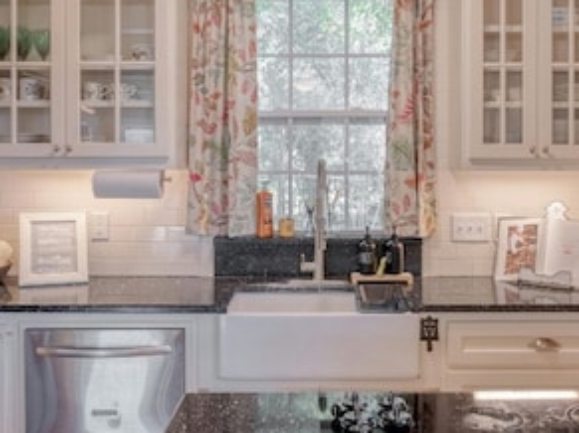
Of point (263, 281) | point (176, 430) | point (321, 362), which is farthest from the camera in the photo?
point (263, 281)

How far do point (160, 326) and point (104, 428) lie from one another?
0.41 m

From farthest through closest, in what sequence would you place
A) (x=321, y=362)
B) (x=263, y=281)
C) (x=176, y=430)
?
1. (x=263, y=281)
2. (x=321, y=362)
3. (x=176, y=430)

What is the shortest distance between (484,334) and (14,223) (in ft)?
6.56

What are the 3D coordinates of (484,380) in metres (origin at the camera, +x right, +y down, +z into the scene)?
(0.69, 0.57, 2.48)

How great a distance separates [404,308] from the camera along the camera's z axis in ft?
8.10

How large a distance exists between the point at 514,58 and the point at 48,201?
2.04m

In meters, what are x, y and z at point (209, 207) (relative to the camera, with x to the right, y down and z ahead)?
(-0.33, -0.04, 2.98)

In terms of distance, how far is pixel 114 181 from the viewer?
110 inches

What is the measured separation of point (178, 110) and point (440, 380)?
4.81 feet

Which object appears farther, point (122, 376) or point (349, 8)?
point (349, 8)

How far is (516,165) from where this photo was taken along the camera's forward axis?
2753 millimetres

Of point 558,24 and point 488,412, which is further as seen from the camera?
point 558,24

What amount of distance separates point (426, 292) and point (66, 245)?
145 cm

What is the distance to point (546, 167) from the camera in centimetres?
275

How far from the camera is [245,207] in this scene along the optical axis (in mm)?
2981

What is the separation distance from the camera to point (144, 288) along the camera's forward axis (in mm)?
2802

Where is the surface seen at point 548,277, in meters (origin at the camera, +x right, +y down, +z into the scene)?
(1.03, 0.24, 2.76)

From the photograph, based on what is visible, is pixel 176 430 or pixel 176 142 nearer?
pixel 176 430

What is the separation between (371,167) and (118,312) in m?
1.25

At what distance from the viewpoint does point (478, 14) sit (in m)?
2.69

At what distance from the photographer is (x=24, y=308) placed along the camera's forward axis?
8.22 ft

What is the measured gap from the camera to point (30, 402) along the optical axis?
2550 mm
